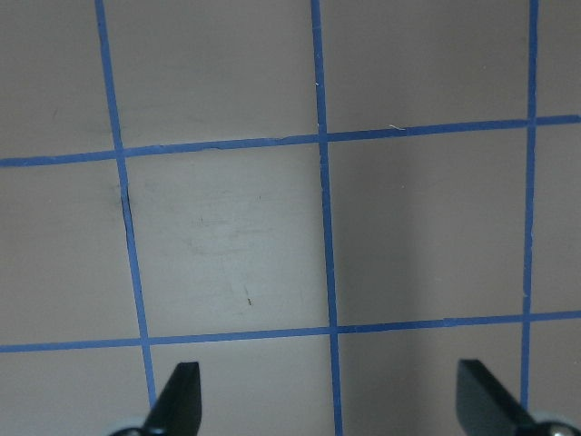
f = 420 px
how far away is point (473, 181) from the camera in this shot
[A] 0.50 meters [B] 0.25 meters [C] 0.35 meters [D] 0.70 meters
[A]
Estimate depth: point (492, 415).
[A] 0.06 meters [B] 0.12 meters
[B]
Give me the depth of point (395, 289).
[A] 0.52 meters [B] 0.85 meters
[A]
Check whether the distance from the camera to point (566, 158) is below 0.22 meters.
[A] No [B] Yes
[A]
